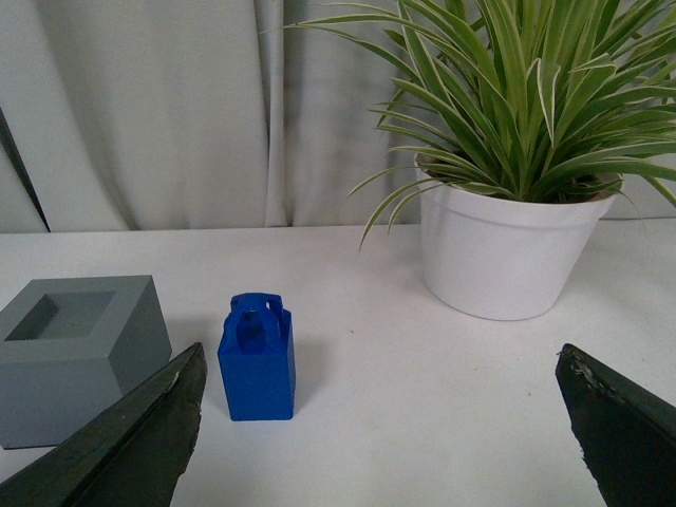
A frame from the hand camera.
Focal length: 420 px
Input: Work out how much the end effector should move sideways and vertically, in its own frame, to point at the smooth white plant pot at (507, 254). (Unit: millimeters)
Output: 138 right; 109 down
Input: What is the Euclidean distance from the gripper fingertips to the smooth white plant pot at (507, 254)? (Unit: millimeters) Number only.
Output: 298
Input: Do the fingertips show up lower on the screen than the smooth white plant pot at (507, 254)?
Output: yes
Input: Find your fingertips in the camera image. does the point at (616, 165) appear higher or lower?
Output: higher
